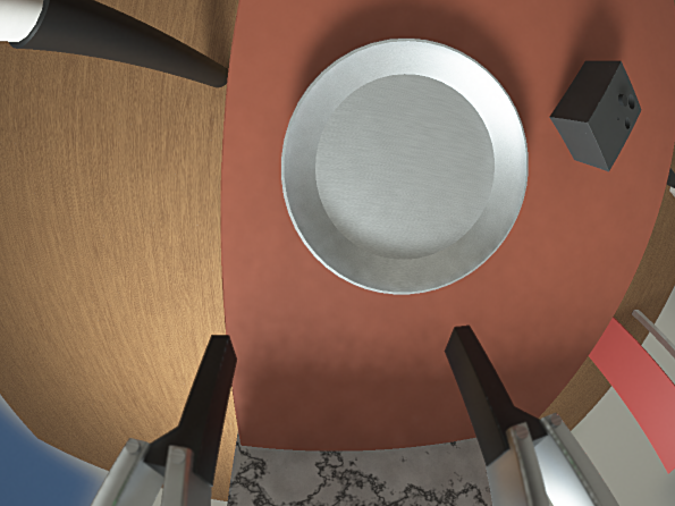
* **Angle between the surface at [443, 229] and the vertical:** 90°
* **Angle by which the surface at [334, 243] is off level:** 37°
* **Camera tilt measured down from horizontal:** 64°
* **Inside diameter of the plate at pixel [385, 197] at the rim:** 245 mm
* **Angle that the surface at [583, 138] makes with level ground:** 90°
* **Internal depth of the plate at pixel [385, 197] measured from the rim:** 24 mm
